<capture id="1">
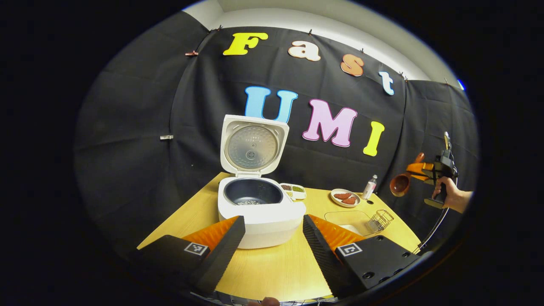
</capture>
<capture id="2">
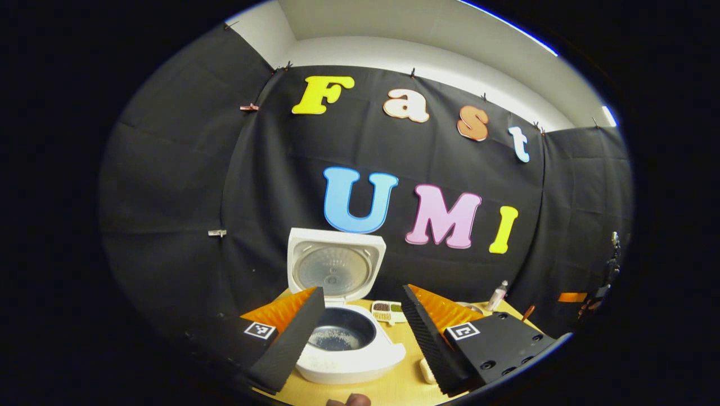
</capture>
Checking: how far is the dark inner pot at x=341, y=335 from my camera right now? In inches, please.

Roughly 16.1 in from the viewpoint.

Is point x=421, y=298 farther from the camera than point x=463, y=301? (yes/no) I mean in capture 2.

no

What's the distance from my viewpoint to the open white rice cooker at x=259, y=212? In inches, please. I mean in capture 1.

11.6 in from the camera.

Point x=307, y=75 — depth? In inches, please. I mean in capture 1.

It's 28.3 in away.

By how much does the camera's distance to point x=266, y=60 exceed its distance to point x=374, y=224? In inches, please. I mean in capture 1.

The gap is 10.5 in.

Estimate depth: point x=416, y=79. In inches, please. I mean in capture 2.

Depth: 29.3 in.

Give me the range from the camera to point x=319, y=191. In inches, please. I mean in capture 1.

33.0 in from the camera.

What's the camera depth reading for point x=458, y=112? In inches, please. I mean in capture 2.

Point x=458, y=112 sits about 28.3 in away.

